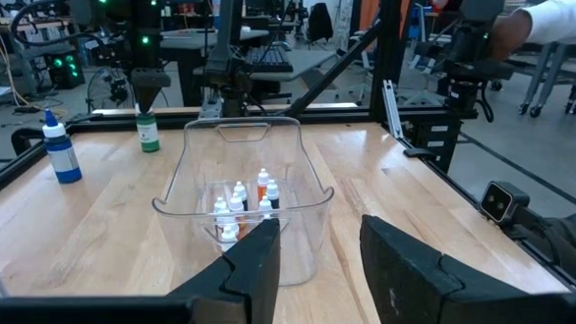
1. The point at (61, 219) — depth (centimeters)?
approx. 43 cm
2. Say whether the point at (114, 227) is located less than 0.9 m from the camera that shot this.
yes
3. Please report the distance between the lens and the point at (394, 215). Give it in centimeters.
approx. 44 cm
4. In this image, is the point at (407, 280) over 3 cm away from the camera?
yes
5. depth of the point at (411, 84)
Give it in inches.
approx. 135 in
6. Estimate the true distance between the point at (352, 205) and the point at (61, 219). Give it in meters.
approx. 0.40 m
